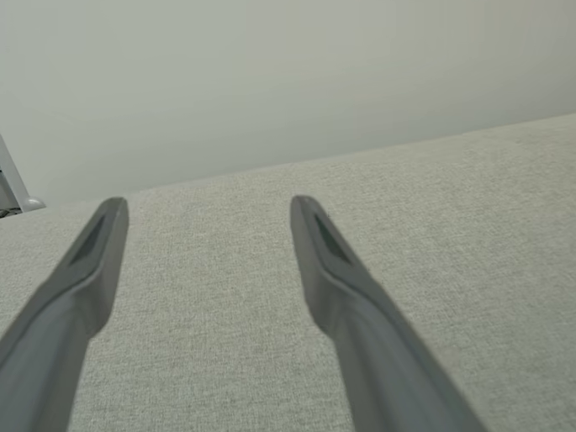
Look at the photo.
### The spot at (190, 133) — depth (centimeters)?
It's roughly 67.4 centimeters from the lens.

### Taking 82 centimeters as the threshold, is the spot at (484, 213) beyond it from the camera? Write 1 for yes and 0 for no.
0

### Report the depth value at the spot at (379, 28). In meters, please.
Around 0.617 meters.

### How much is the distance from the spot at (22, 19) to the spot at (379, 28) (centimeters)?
Roughly 53.6 centimeters.

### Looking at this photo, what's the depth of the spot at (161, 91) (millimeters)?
Somewhere near 624 millimeters.

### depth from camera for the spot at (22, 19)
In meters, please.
Roughly 0.530 meters from the viewpoint.

